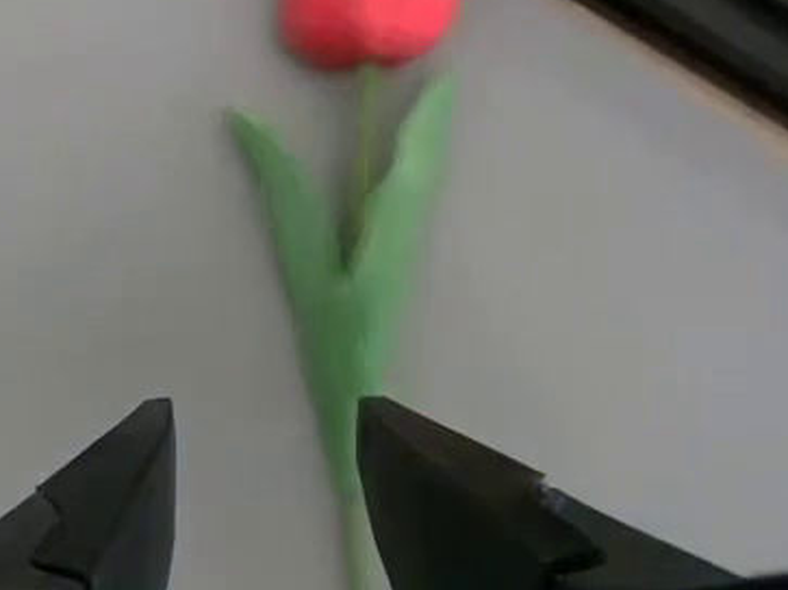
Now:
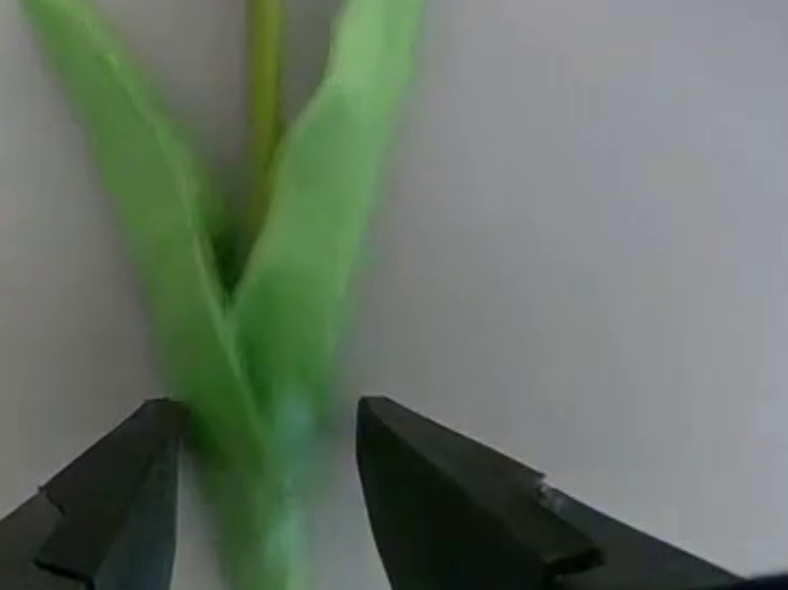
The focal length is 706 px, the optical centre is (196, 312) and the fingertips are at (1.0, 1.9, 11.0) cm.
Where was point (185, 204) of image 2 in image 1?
[318, 231]
